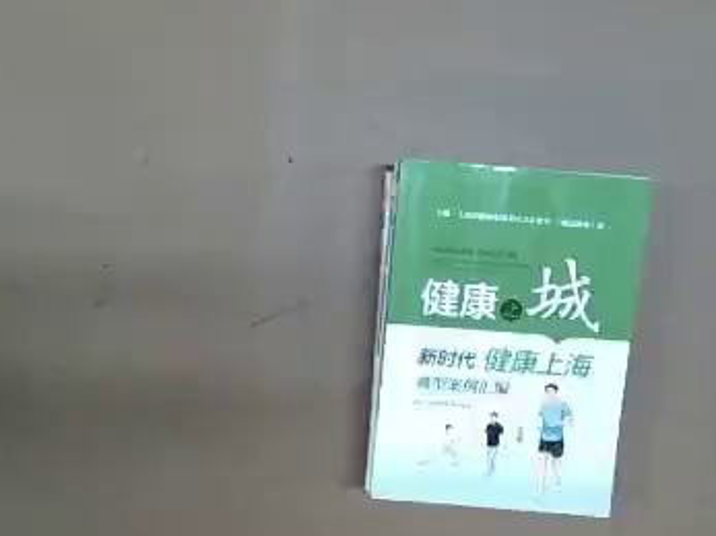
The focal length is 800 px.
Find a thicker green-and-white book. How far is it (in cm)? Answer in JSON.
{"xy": [512, 337], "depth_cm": 55.5}
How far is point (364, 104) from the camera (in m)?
0.571
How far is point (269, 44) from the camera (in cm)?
56.5
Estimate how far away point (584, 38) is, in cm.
56.8
